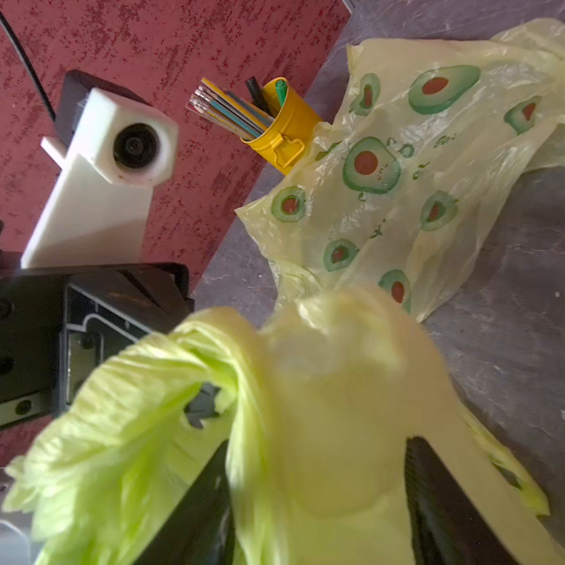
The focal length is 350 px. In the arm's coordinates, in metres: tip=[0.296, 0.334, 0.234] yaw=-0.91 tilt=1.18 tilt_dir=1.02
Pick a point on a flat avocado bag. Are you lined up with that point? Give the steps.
Flat avocado bag: pixel (417, 174)
Going straight down, the gripper lands at: (318, 462)
Gap right in the image ≈ -0.021 m, after correcting for the viewing angle (in raw pixels, the point is right of the landing spot)
Gap up in the image ≈ 0.267 m
Image right, in the arm's axes = (cos(yaw), sin(yaw)) = (cos(-0.91), sin(-0.91)) = (0.614, -0.790)
Image up, in the arm's axes = (-sin(yaw), cos(yaw)) = (0.790, 0.614)
Move = gap right × image right + gap up × image up = -0.021 × (0.614, -0.790) + 0.267 × (0.790, 0.614) = (0.198, 0.181) m
Target = tip + move = (0.296, 0.334) + (0.198, 0.181) = (0.494, 0.515) m
Distance to move = √(0.198² + 0.181²) = 0.268 m
Lined up (within 0.02 m)? 0.268 ≥ 0.02, so no
